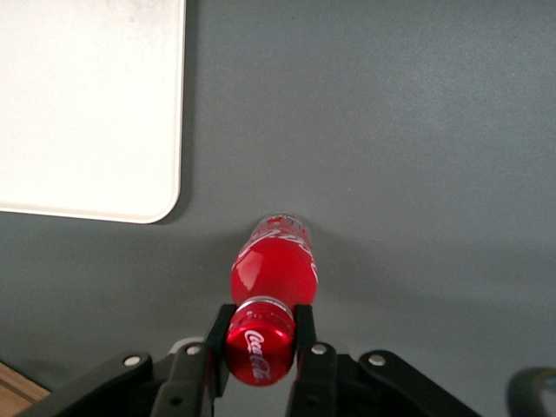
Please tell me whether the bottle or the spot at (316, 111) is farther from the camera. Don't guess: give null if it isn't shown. the spot at (316, 111)
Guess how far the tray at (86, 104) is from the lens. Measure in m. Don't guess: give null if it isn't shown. 0.288 metres
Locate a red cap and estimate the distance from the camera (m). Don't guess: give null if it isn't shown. (258, 340), 0.119 metres
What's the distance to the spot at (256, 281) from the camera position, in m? 0.159 metres
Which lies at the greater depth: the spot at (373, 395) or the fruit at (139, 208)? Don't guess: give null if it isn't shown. null
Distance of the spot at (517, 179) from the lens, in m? 0.277 metres
